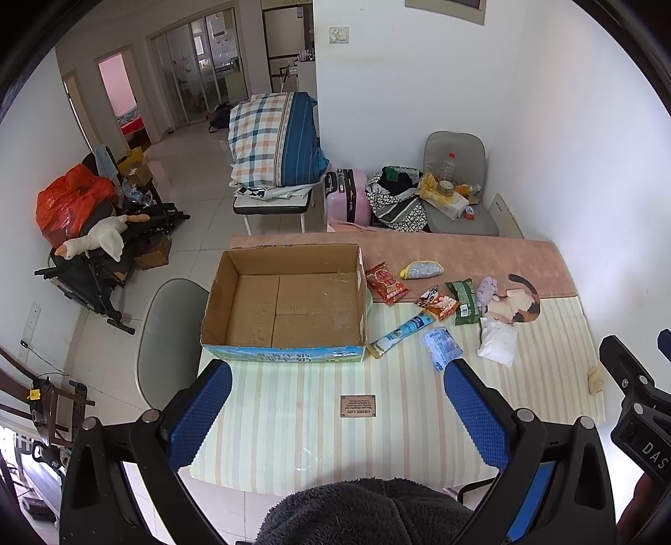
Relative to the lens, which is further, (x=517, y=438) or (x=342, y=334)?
(x=342, y=334)

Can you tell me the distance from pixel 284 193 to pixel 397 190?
587 mm

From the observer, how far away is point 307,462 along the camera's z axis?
41.7 cm

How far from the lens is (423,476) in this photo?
38.8cm

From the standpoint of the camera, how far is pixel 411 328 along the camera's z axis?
1.805 feet

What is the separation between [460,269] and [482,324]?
0.180 meters

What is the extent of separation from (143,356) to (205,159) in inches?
106.81

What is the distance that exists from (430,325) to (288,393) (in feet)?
1.169

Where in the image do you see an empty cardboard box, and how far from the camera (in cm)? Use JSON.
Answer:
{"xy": [289, 302], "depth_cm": 60.9}

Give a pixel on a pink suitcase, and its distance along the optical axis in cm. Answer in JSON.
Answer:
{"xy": [348, 197], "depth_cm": 118.1}

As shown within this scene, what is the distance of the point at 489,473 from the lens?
368mm

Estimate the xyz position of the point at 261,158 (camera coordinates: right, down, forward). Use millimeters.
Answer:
(-373, -631, 1148)

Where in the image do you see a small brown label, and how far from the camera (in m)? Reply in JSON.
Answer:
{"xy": [357, 406], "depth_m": 0.481}

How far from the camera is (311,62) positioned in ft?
5.246

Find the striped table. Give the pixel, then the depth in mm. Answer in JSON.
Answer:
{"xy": [294, 419], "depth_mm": 466}

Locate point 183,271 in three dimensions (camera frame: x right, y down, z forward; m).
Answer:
(-1.037, -0.084, 1.527)

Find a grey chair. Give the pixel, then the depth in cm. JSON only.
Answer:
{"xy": [168, 340], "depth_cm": 48.5}

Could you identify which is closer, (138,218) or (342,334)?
(342,334)

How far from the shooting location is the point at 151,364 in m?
0.420

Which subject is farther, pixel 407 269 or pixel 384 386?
pixel 407 269

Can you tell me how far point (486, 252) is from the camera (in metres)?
0.690

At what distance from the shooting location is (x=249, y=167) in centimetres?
116.9
